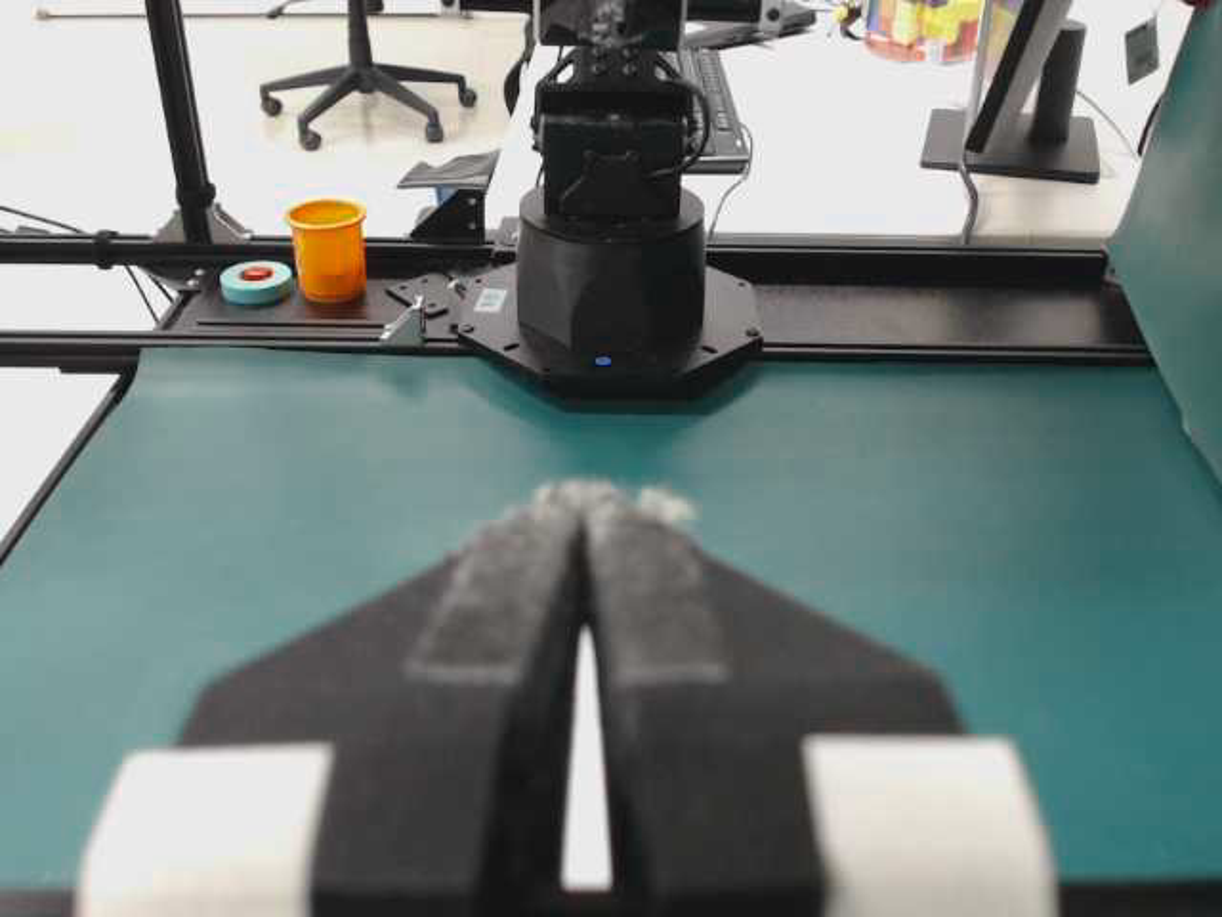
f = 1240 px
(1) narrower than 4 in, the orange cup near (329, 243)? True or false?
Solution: True
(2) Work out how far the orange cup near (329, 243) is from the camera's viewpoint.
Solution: 87.3 cm
